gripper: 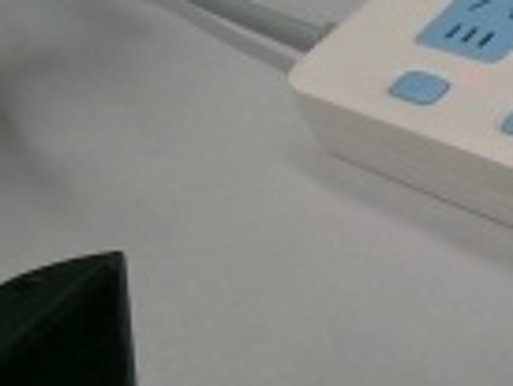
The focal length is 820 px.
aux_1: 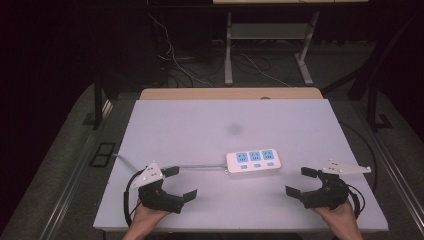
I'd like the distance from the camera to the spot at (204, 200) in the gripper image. 11.3 inches
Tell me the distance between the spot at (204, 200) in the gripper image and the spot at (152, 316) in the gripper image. 1.9 inches
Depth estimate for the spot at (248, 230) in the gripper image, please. 10.5 inches
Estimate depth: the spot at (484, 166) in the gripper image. 8.1 inches
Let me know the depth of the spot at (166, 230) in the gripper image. 11.2 inches
